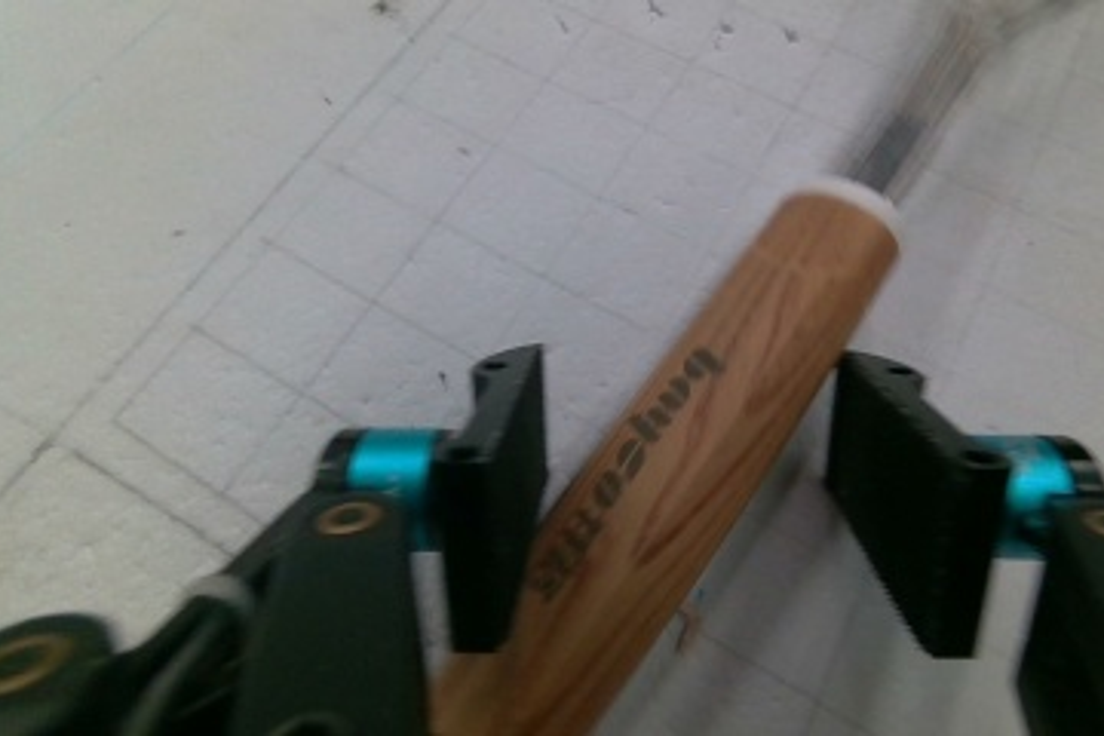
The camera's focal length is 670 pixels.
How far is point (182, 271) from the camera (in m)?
0.122
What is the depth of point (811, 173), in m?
0.133
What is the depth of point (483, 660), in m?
0.076
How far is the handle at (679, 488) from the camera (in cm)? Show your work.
Real span: about 2.0 cm
Edge pixels: (605, 439), (733, 524)
Span in the image = sqrt((733 - 605)^2 + (524 - 439)^2) = 154 px
Depth = focal length * real span / span in the image = 670 * 2.0 / 154 = 8.7 cm
